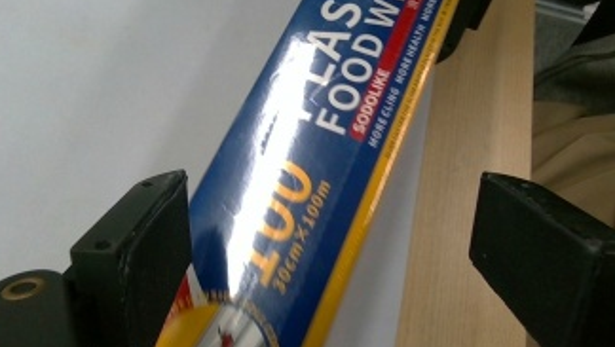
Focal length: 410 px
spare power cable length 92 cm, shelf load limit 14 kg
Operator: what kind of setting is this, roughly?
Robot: It looks like an indoor tabletop with a whitish top and a light wood-look edge.
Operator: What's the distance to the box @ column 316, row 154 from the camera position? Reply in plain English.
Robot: I'd say 12.8 cm.
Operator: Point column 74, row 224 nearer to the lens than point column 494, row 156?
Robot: yes
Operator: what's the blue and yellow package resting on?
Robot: It's resting on a pale grey-white surface, close to a light wood-coloured edge.
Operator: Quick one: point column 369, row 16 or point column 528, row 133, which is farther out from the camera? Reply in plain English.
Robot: Point column 528, row 133 is further away.
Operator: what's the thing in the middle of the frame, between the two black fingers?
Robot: a box of plastic food wrap
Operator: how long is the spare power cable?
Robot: 92 cm
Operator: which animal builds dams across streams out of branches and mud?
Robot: a beaver
